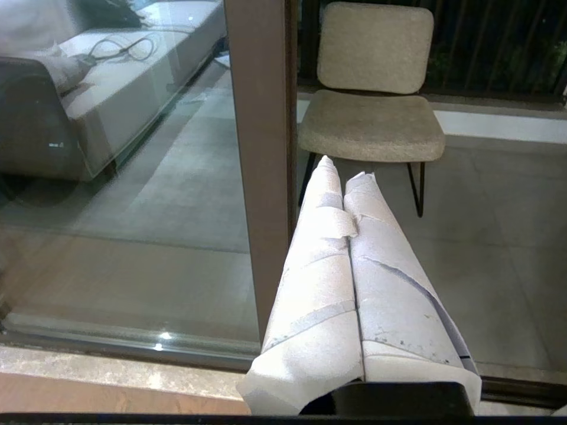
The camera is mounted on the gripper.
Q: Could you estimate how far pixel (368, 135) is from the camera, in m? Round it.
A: Roughly 1.64 metres from the viewpoint.
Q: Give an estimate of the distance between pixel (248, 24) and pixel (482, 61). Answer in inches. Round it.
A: Roughly 87 inches.
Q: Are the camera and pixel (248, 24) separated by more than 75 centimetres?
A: no
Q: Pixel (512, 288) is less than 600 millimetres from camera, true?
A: no
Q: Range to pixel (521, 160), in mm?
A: It's about 2072 millimetres away.
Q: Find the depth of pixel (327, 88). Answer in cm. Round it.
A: Somewhere near 214 centimetres.
